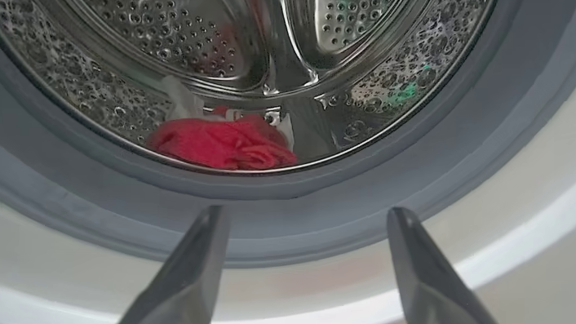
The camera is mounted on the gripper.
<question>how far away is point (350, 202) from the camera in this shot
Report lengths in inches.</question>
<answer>9.6 in.</answer>
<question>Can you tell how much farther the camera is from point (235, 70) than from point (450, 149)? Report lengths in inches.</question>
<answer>11.9 in.</answer>
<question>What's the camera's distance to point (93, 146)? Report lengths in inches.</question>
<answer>9.5 in.</answer>
